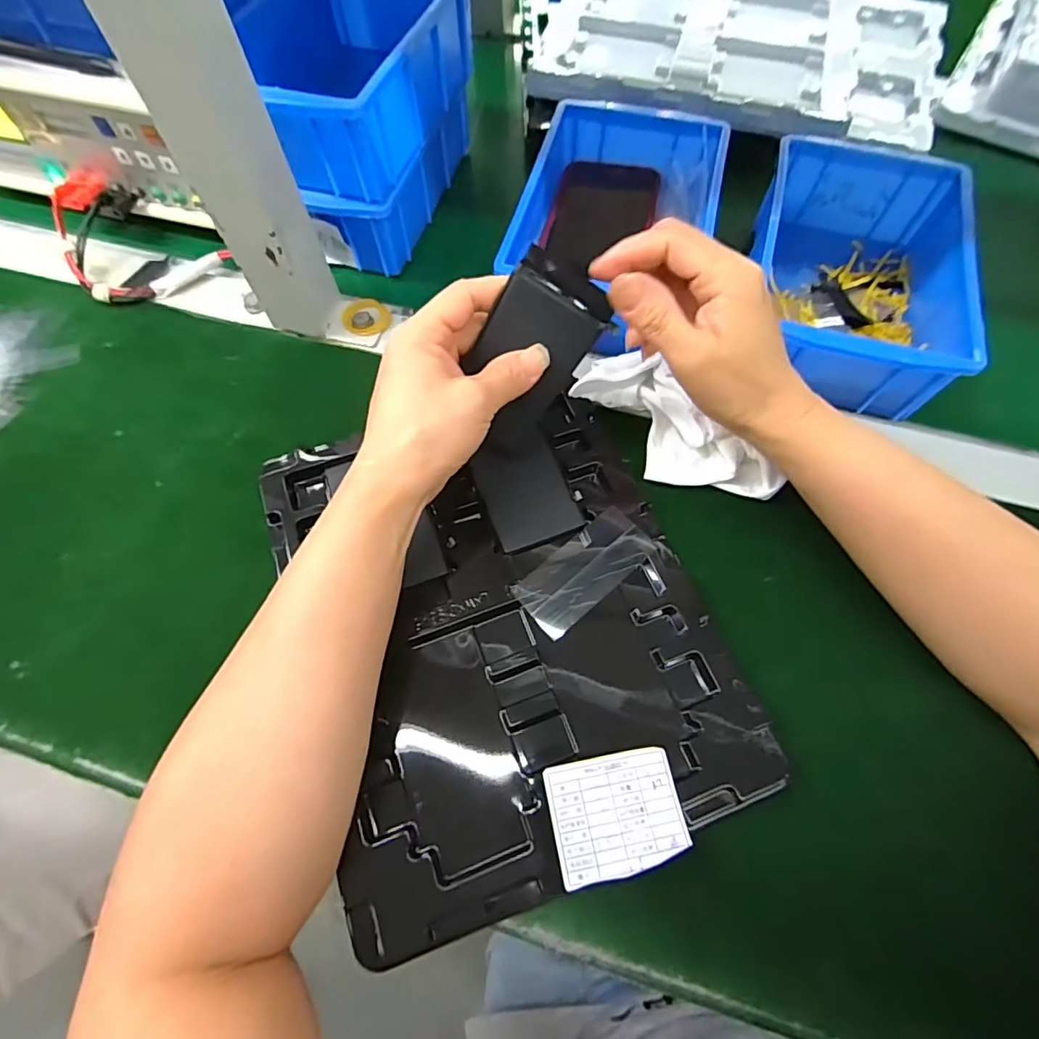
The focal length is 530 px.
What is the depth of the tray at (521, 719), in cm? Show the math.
Edges: (355, 436), (551, 900)
Physical size ≈ 28.2 cm
Apparent size = √((551 - 355)² + (900 - 436)²) = 504 px
Depth = focal length · physical size / apparent size = 530 · 28.2 / 504 = 29.7 cm
